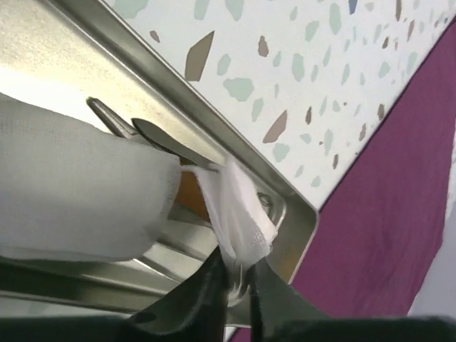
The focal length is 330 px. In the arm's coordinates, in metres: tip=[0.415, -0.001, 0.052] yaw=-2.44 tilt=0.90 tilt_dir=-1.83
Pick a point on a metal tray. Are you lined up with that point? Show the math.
Metal tray: pixel (62, 37)
Going straight down, the gripper lands at: (190, 222)
Error right in the picture ≈ -0.046 m
Error up in the picture ≈ 0.086 m
Picture right, in the arm's axes = (cos(yaw), sin(yaw)) = (cos(-2.44), sin(-2.44)) = (-0.764, -0.645)
Picture up, in the arm's axes = (-sin(yaw), cos(yaw)) = (0.645, -0.764)
Move = error right × picture right + error up × picture up = -0.046 × (-0.764, -0.645) + 0.086 × (0.645, -0.764) = (0.091, -0.036) m
Goal = tip + move = (0.415, -0.001) + (0.091, -0.036) = (0.506, -0.037) m
Length of the move = √(0.091² + (-0.036)²) = 0.098 m
Lined up (within 0.02 m)? 0.098 ≥ 0.02, so no
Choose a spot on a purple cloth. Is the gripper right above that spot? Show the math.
Purple cloth: pixel (377, 243)
Going straight down, the gripper lands at: (190, 222)
Error right in the picture ≈ 0.294 m
Error up in the picture ≈ -0.139 m
Picture right, in the arm's axes = (cos(yaw), sin(yaw)) = (cos(-2.44), sin(-2.44)) = (-0.764, -0.645)
Picture up, in the arm's axes = (-sin(yaw), cos(yaw)) = (0.645, -0.764)
Move = error right × picture right + error up × picture up = 0.294 × (-0.764, -0.645) + (-0.139) × (0.645, -0.764) = (-0.314, -0.083) m
Goal = tip + move = (0.415, -0.001) + (-0.314, -0.083) = (0.101, -0.084) m
Length of the move = √((-0.314)² + (-0.083)²) = 0.325 m
Lined up (within 0.02 m)? 0.325 ≥ 0.02, so no
